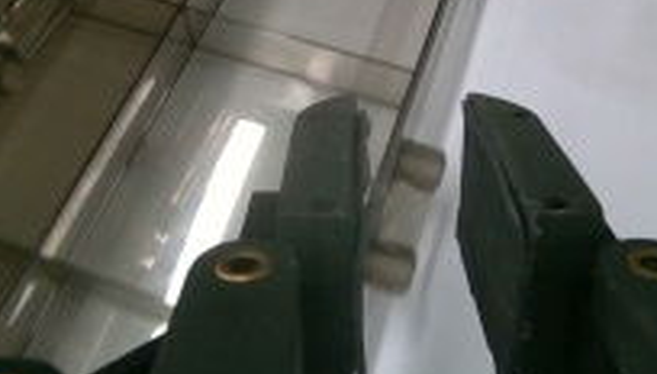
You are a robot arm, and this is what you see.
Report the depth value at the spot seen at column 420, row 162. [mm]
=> 161 millimeters
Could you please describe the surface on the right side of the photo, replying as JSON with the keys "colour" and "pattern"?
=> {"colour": "white", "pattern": "plain"}
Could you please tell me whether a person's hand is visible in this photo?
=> No, there is no person's hand visible in the photo.
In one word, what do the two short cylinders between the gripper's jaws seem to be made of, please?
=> Metal
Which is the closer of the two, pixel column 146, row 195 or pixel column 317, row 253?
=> pixel column 317, row 253
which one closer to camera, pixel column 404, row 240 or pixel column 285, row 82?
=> pixel column 404, row 240
